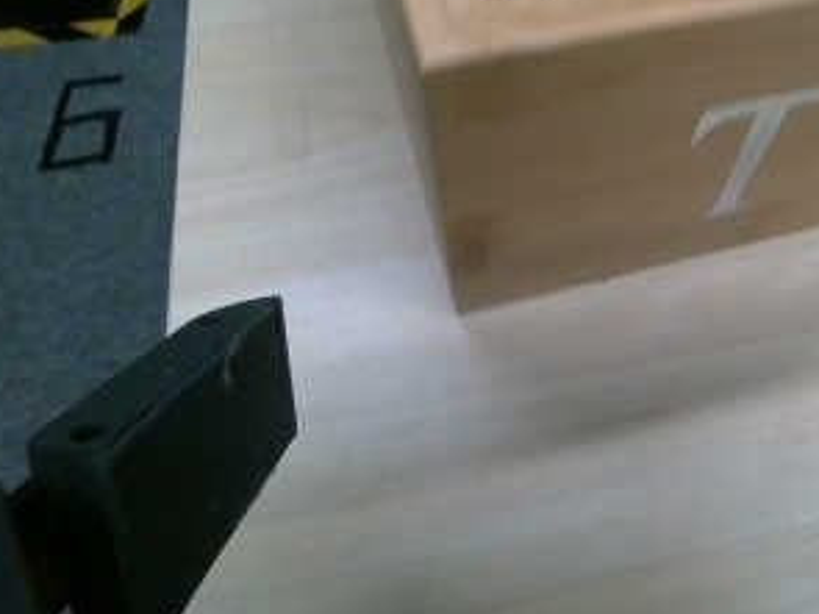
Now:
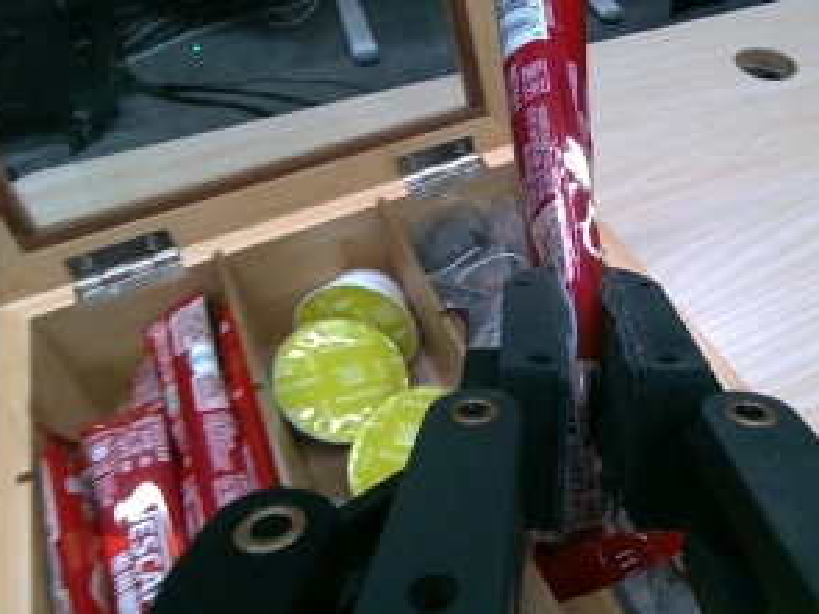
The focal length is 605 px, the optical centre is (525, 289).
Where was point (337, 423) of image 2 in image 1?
out of view
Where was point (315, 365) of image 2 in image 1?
out of view
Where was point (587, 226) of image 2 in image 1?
out of view
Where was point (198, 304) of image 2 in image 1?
out of view
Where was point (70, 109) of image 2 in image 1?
out of view
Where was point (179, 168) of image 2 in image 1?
out of view
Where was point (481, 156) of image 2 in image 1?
out of view
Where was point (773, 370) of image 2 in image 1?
out of view
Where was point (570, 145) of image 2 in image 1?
out of view
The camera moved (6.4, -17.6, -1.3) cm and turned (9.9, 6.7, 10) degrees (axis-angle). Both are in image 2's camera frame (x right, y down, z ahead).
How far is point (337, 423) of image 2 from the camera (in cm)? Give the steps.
In image 1: out of view, so can't triangulate
Depth by eye ≈ 23.4 cm
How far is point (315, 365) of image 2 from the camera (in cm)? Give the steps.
In image 1: out of view, so can't triangulate
Depth by eye ≈ 24.1 cm
